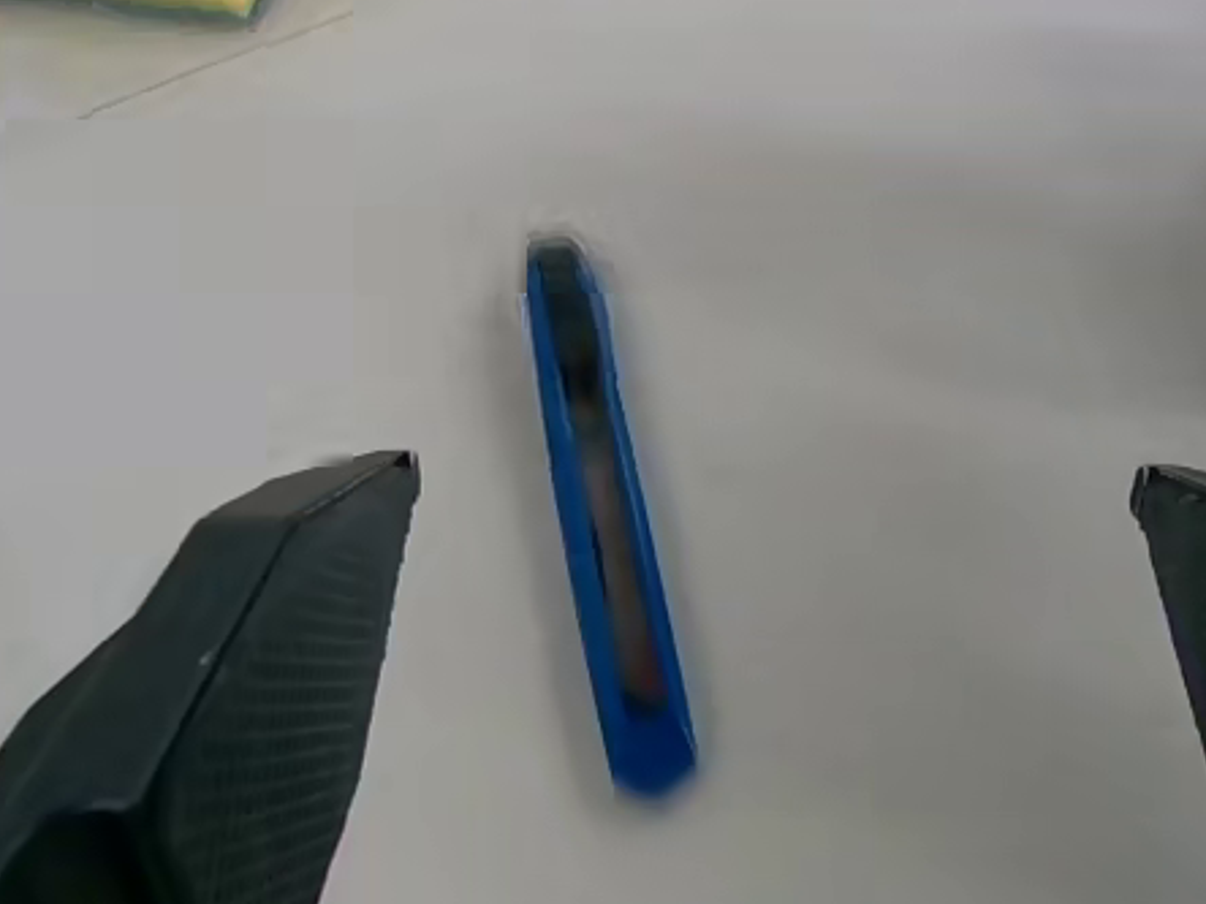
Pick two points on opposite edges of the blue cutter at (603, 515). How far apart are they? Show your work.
True span ~ 1.4 cm
Opposite edges: (560, 525), (643, 507)
Span in the image = sqrt((643 - 560)**2 + (525 - 507)**2) = 85 px
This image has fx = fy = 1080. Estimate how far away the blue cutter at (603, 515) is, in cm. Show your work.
Distance from the camera = focal length * true span / span in the image = 1080 * 1.4 / 85 = 17.8 cm
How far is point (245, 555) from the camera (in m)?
0.071
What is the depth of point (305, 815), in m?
0.075
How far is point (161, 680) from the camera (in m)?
0.062
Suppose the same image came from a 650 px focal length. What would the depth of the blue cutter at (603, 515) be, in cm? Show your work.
Distance from the camera = focal length * true span / span in the image = 650 * 1.4 / 85 = 10.7 cm
